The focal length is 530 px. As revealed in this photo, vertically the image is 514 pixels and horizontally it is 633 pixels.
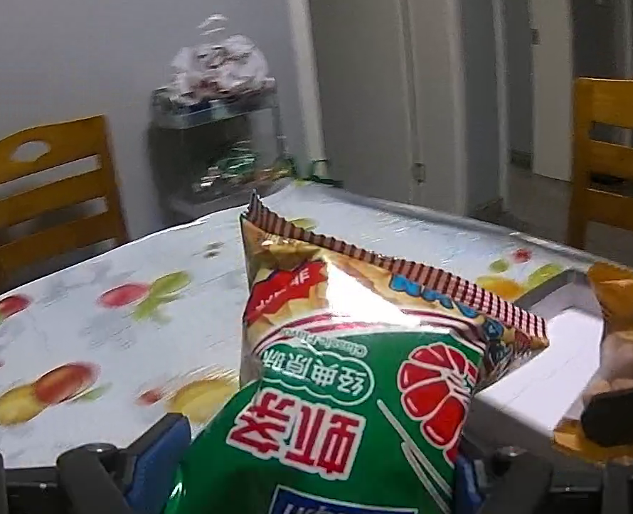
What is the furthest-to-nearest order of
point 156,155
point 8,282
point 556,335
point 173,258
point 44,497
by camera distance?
point 156,155 > point 8,282 > point 173,258 > point 556,335 > point 44,497

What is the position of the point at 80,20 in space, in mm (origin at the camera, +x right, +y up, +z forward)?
(-665, 687, 1293)

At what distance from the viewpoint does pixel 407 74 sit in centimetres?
253.2

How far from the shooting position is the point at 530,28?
10.213 feet

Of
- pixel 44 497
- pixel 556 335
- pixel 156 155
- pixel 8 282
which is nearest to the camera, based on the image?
pixel 44 497

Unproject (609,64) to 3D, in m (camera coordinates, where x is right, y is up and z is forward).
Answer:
(2.226, 1.501, 3.384)

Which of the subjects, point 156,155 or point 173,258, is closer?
point 173,258

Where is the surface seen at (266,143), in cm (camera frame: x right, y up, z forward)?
(-15.4, 35.5, 161.4)

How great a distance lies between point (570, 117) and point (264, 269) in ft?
11.711

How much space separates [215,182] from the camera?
5.021ft

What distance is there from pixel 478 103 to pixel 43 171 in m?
2.068

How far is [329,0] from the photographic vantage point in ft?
8.695

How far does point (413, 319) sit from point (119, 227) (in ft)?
4.400

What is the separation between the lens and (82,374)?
42.5 centimetres

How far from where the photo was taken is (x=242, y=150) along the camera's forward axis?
160.2 cm

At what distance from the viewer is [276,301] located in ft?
0.475

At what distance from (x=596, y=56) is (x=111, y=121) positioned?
3.339 m

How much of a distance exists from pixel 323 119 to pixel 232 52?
65.03 inches

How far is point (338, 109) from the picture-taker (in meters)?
2.911

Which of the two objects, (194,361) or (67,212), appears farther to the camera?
(67,212)

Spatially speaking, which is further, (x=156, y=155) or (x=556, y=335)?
(x=156, y=155)

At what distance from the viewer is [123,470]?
102mm

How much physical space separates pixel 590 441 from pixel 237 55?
4.693 feet
